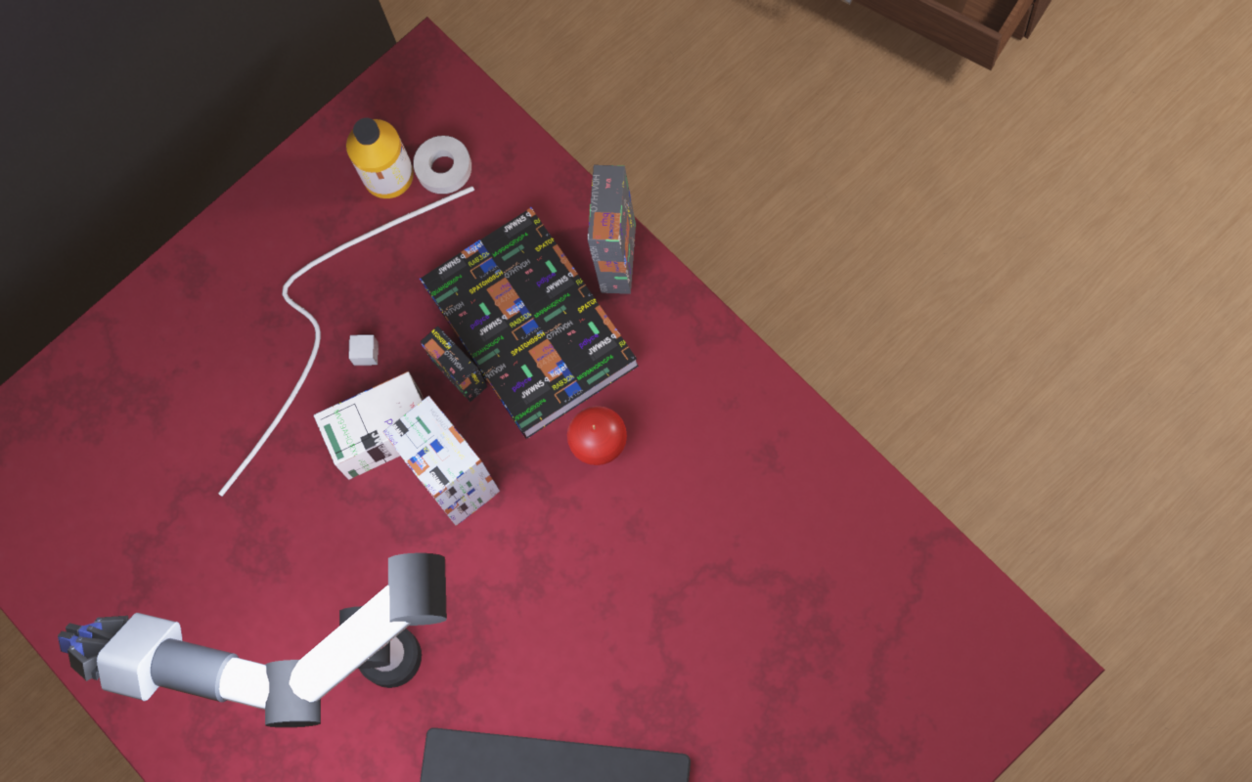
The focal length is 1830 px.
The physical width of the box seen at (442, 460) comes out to 6 cm.
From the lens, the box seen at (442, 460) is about 203 cm away.
